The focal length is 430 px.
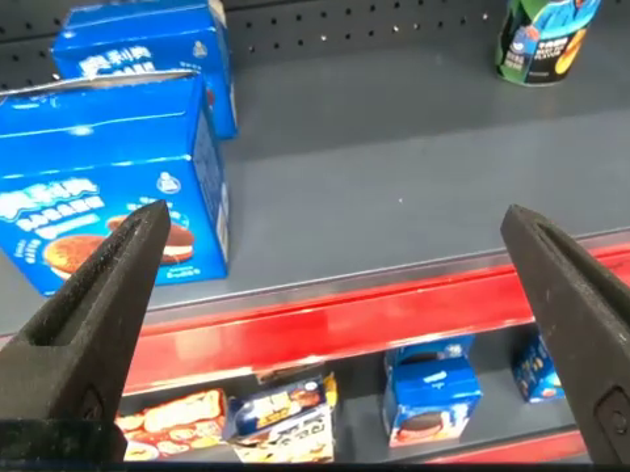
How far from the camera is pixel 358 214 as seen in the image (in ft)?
0.92

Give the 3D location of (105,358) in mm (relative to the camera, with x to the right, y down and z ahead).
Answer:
(-41, 24, 83)

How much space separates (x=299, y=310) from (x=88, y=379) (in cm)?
17.1

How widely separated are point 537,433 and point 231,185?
507 mm

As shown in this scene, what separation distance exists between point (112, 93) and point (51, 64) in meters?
0.24

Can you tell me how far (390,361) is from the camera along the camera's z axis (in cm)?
54.7

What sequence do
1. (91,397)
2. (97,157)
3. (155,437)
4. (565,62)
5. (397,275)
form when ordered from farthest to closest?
(155,437) > (565,62) > (397,275) > (97,157) > (91,397)

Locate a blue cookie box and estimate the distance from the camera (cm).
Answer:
(99, 184), 19.3 cm

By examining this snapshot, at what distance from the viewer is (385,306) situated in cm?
25.0

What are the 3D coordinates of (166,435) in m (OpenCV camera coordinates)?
(-0.179, 0.241, 0.505)

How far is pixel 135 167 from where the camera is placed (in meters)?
0.19

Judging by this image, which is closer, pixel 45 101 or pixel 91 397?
pixel 91 397

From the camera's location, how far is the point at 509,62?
373 millimetres

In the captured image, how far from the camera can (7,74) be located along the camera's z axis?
0.40 metres

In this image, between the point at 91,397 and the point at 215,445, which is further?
the point at 215,445

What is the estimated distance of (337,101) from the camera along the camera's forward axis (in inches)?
14.62

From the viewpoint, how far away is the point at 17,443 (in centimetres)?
5.9

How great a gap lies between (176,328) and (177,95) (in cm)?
12.4
